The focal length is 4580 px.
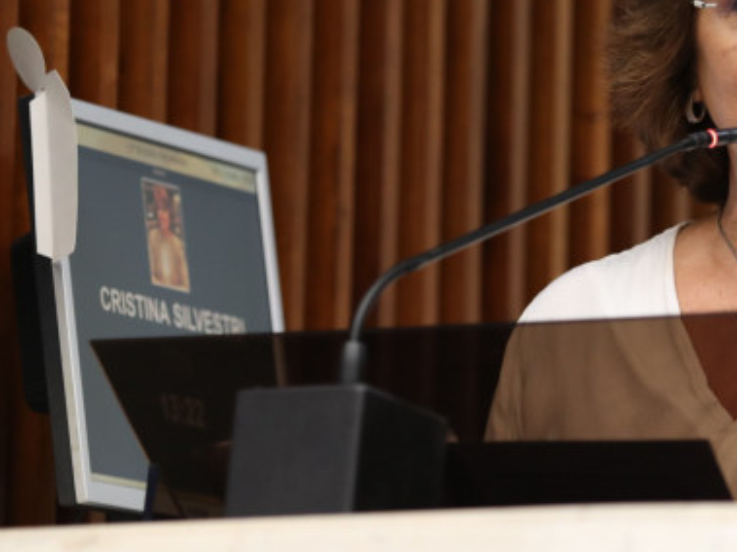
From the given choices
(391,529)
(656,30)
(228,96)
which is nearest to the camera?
(391,529)

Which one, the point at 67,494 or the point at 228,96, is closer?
the point at 67,494

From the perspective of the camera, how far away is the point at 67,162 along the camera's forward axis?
5.84 m

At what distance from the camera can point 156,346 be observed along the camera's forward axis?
3.57 m

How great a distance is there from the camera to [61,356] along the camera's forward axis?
5.86m

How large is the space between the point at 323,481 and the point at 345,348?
154 mm

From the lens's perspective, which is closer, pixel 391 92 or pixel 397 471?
pixel 397 471

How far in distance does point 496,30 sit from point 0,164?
5.54 feet

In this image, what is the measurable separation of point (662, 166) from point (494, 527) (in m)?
4.10

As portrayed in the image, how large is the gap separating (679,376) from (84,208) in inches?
115

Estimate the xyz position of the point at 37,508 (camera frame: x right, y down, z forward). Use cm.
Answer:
(-47, 33, 646)

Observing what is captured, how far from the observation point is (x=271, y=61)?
7339 mm

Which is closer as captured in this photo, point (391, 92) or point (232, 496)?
point (232, 496)

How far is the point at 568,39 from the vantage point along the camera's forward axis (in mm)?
8047

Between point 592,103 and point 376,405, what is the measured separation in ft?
16.2

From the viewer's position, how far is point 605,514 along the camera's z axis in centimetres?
289

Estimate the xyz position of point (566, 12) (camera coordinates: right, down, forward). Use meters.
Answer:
(0.35, -0.46, 8.04)

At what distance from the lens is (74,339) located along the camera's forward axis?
19.4 ft

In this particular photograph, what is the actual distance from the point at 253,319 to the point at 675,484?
3.35 metres

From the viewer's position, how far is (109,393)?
6.01 meters

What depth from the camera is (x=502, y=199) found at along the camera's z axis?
7930 mm

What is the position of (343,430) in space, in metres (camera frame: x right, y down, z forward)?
(-0.02, 0.11, 3.20)

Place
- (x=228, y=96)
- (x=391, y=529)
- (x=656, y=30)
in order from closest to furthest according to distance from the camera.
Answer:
(x=391, y=529)
(x=656, y=30)
(x=228, y=96)
